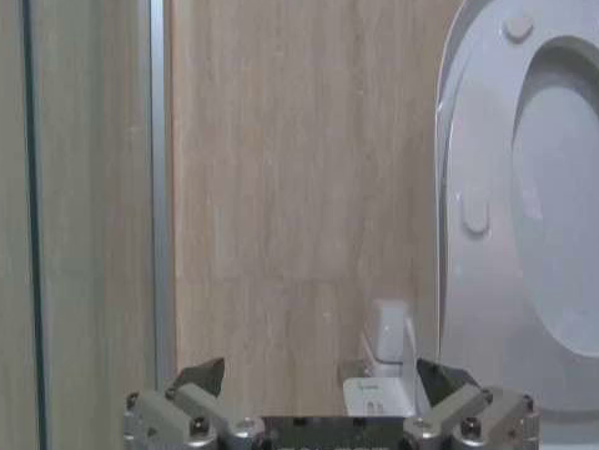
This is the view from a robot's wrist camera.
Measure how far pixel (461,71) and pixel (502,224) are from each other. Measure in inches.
6.3 in or so.
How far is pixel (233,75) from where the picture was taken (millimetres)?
Pixel (233,75) sits about 811 mm away.
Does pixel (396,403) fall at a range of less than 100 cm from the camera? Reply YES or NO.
YES
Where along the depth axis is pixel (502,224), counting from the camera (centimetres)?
It's about 47.2 cm away.
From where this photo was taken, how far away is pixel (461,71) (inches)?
20.6 in or so.
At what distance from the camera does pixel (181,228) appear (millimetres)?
Approximately 815 mm.
